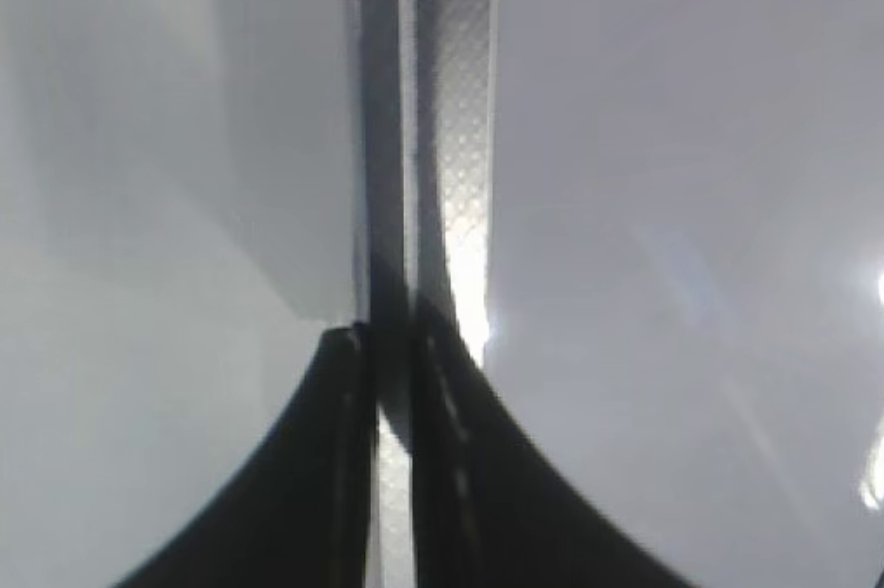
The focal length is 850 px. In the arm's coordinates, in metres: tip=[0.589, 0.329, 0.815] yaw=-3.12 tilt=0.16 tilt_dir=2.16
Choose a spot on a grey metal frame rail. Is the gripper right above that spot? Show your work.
Grey metal frame rail: pixel (428, 40)
Going straight down, the gripper lands at: (386, 350)
Offset right in the picture ≈ 0.004 m
Offset up in the picture ≈ 0.052 m
Picture right, in the arm's axes = (cos(yaw), sin(yaw)) = (cos(-3.12), sin(-3.12)) = (-1.000, -0.022)
Picture up, in the arm's axes = (-sin(yaw), cos(yaw)) = (0.022, -1.000)
Move = offset right · picture right + offset up · picture up = 0.004 · (-1.000, -0.022) + 0.052 · (0.022, -1.000) = (-0.003, -0.052) m
Goal = tip + move = (0.589, 0.329) + (-0.003, -0.052) = (0.586, 0.277) m
Length of the move = √((-0.003)² + (-0.052)²) = 0.052 m
Lined up (within 0.02 m)? 0.052 ≥ 0.02, so no
